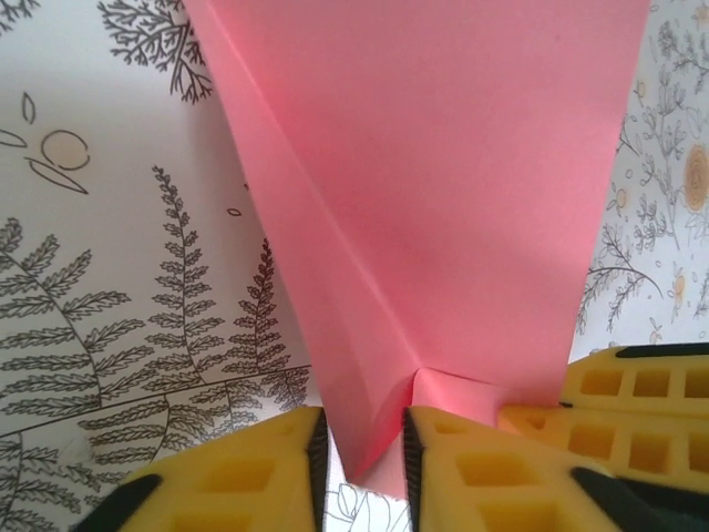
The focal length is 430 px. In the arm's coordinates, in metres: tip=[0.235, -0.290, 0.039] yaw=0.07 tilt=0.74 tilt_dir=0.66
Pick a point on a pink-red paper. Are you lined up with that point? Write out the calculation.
Pink-red paper: at (427, 143)
Where the gripper would land if lowered straight down: (323, 400)
Error right in the picture ≈ 0.021 m
Error up in the picture ≈ 0.063 m
Picture right, in the arm's axes = (cos(yaw), sin(yaw)) = (cos(0.07), sin(0.07)) = (0.998, 0.070)
Picture up, in the arm's axes = (-sin(yaw), cos(yaw)) = (-0.070, 0.998)
Move = error right * picture right + error up * picture up = 0.021 * (0.998, 0.070) + 0.063 * (-0.070, 0.998) = (0.017, 0.064) m
New position = tip + move = (0.235, -0.290) + (0.017, 0.064) = (0.252, -0.226) m
Distance to move = sqrt(0.017^2 + 0.064^2) = 0.066 m
Lined up (within 0.02 m)? 0.066 >= 0.02, so no
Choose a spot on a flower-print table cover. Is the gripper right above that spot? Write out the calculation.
Flower-print table cover: at (151, 340)
Where the gripper would land if lowered straight down: (323, 400)
Error right in the picture ≈ -0.038 m
Error up in the picture ≈ 0.019 m
Picture right, in the arm's axes = (cos(yaw), sin(yaw)) = (cos(0.07), sin(0.07)) = (0.998, 0.070)
Picture up, in the arm's axes = (-sin(yaw), cos(yaw)) = (-0.070, 0.998)
Move = error right * picture right + error up * picture up = -0.038 * (0.998, 0.070) + 0.019 * (-0.070, 0.998) = (-0.039, 0.016) m
New position = tip + move = (0.235, -0.290) + (-0.039, 0.016) = (0.196, -0.274) m
Distance to move = sqrt((-0.039)^2 + 0.016^2) = 0.042 m
Lined up (within 0.02 m)? 0.042 >= 0.02, so no
